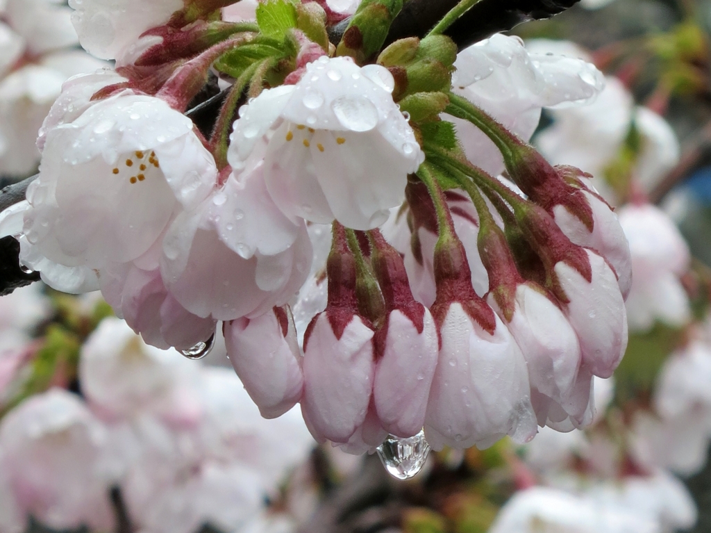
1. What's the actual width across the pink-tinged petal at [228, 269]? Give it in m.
0.015 metres.
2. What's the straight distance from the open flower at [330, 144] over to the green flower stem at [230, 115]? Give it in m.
0.012 metres.
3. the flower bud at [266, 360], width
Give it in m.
0.007 metres.
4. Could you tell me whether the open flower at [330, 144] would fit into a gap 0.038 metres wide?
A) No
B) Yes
B
